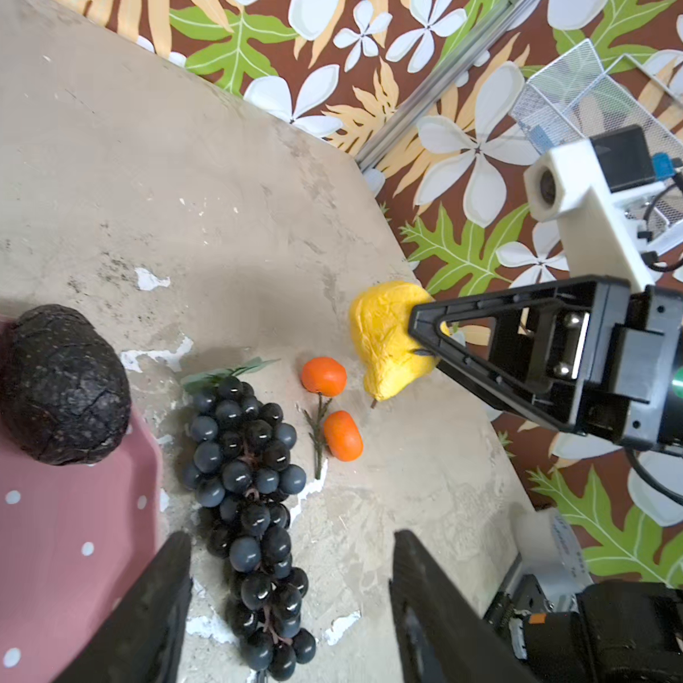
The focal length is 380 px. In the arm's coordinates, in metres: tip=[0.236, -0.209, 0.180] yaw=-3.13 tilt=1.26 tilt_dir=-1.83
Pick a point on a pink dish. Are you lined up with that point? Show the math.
Pink dish: pixel (19, 544)
Where the gripper would land, going straight down: (91, 616)
Error right in the image ≈ -0.042 m
Error up in the image ≈ 0.024 m
Image right, in the arm's axes = (cos(yaw), sin(yaw)) = (cos(-3.13), sin(-3.13)) = (-1.000, -0.012)
Image up, in the arm's axes = (-sin(yaw), cos(yaw)) = (0.012, -1.000)
Move = error right · image right + error up · image up = -0.042 · (-1.000, -0.012) + 0.024 · (0.012, -1.000) = (0.042, -0.023) m
Goal = tip + move = (0.236, -0.209) + (0.042, -0.023) = (0.278, -0.232) m
Length of the move = √(0.042² + (-0.023)²) = 0.048 m
Lined up (within 0.02 m)? 0.048 ≥ 0.02, so no
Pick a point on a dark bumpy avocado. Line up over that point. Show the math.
Dark bumpy avocado: pixel (65, 396)
Where the gripper would land, going straight down: (91, 616)
Error right in the image ≈ -0.052 m
Error up in the image ≈ 0.071 m
Image right, in the arm's axes = (cos(yaw), sin(yaw)) = (cos(-3.13), sin(-3.13)) = (-1.000, -0.012)
Image up, in the arm's axes = (-sin(yaw), cos(yaw)) = (0.012, -1.000)
Move = error right · image right + error up · image up = -0.052 · (-1.000, -0.012) + 0.071 · (0.012, -1.000) = (0.053, -0.070) m
Goal = tip + move = (0.236, -0.209) + (0.053, -0.070) = (0.289, -0.279) m
Length of the move = √(0.053² + (-0.070)²) = 0.088 m
Already lined up (within 0.02 m)? 0.088 ≥ 0.02, so no
